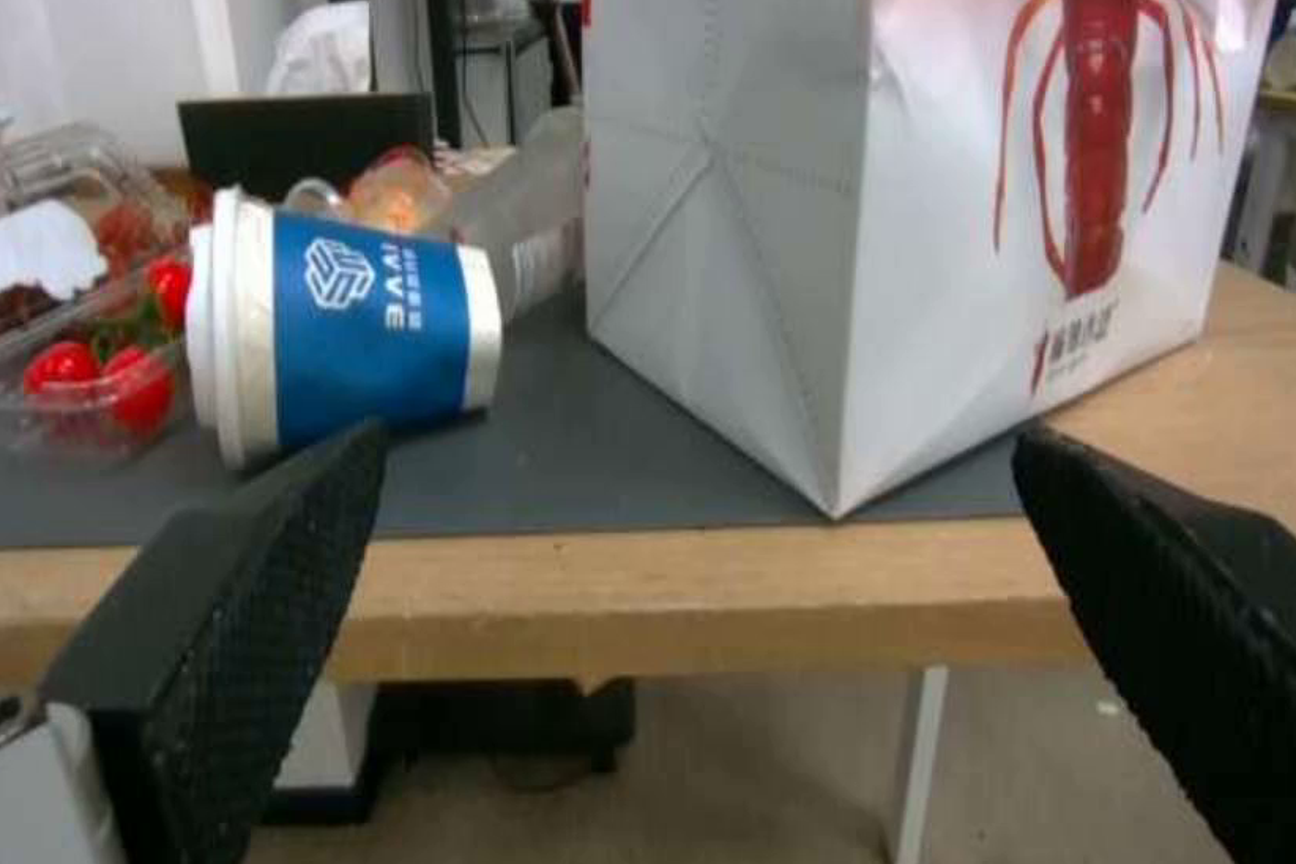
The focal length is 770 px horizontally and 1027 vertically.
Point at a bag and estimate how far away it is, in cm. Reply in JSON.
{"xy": [850, 156], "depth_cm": 23.3}
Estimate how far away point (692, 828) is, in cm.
108.7
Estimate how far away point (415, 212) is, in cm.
46.4
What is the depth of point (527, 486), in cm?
29.5
